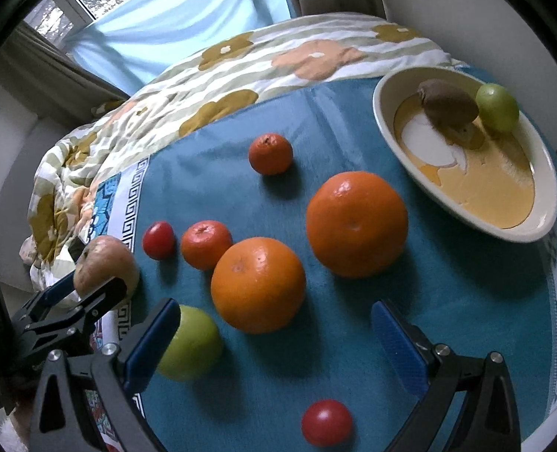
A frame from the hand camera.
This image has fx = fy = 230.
The depth of pixel 303,373 is 0.12 m.
The depth of pixel 379,201 is 0.11 m.
The depth of pixel 289,289 is 0.12 m.
The depth of pixel 152,150 is 0.63 m.
The depth of pixel 442,126 is 0.16 m.
The depth of pixel 277,362 is 0.13 m.
